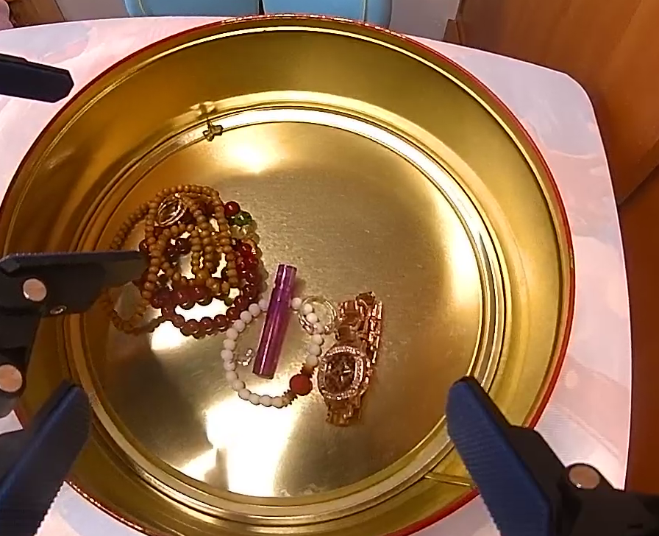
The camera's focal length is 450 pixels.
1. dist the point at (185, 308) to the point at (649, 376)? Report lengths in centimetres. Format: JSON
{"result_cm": 34.7}
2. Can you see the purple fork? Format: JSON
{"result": false}
